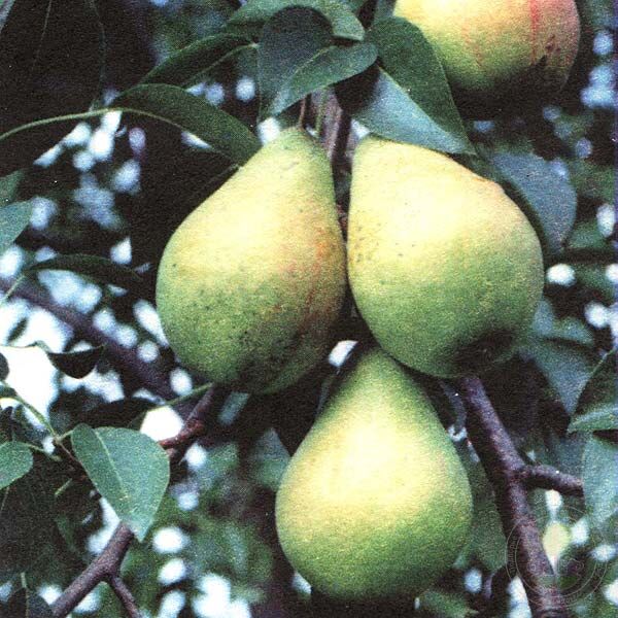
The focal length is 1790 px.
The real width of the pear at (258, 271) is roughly 63 millimetres.
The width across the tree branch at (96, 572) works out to 8 millimetres.
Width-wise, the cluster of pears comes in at 121 millimetres.
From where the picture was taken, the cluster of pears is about 601 millimetres away.
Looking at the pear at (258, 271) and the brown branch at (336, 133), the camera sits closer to the pear.
